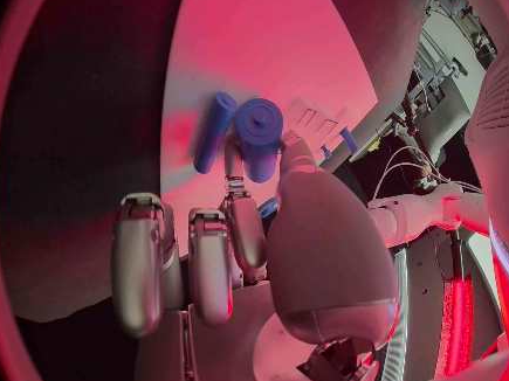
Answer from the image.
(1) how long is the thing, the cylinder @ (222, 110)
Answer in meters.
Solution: 0.047m
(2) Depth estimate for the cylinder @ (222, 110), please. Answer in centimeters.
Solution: 7.9cm
